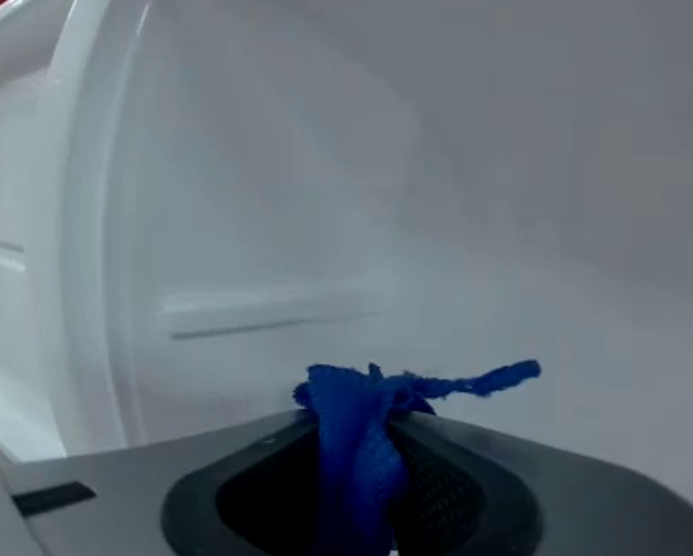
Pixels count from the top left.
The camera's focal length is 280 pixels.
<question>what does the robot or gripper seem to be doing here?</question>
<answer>it seems to be moving a piece of cloth into or out of a smooth white container or machine.</answer>
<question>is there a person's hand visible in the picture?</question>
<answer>no, there isn't</answer>
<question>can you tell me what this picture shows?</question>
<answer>a dark gripper holds a crumpled piece of blue fabric in front of smooth, curved white surfaces with a raised ridge.</answer>
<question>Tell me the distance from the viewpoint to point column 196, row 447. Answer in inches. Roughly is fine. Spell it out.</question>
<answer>three inches</answer>
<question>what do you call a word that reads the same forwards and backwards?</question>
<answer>a palindrome</answer>
